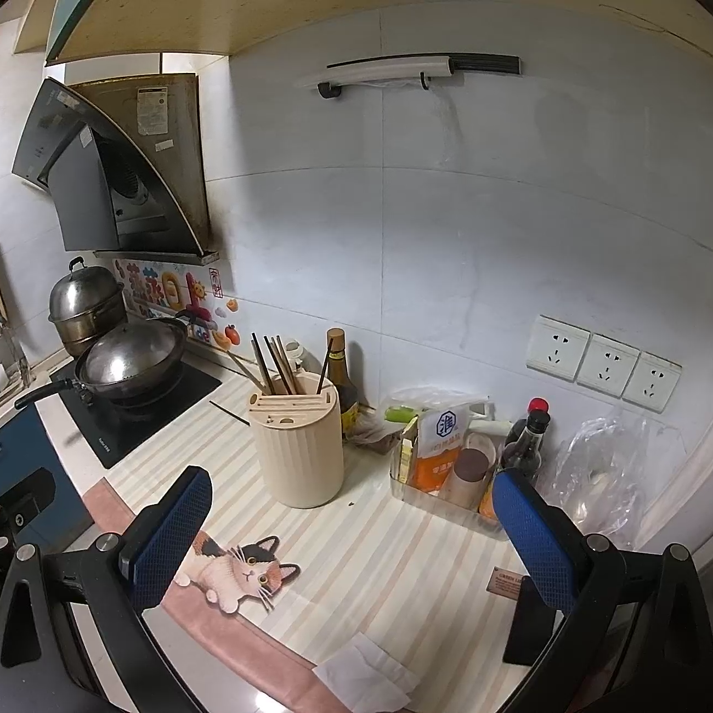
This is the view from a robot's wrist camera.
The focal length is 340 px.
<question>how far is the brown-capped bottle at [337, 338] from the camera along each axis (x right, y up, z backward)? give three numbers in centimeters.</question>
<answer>-3.5, 5.5, -55.8</answer>
